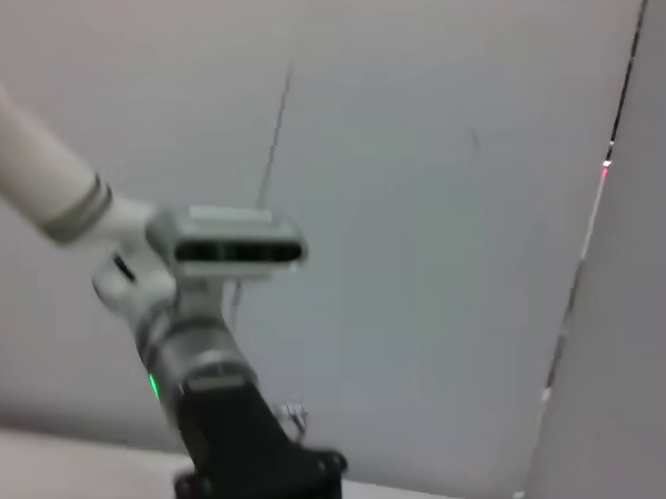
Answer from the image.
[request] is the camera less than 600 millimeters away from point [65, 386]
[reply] No.
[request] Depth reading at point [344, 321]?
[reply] Relative to the camera, point [344, 321] sits at a depth of 818 millimeters.
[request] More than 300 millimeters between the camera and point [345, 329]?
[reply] Yes.
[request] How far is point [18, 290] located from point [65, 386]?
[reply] Measured point to point, point [18, 290] and point [65, 386] are 114 millimeters apart.
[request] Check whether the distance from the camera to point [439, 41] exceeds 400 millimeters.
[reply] Yes.
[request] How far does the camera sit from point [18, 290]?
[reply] The range from the camera to point [18, 290] is 713 millimeters.
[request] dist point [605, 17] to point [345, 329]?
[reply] The actual distance between point [605, 17] and point [345, 329] is close to 506 millimeters.
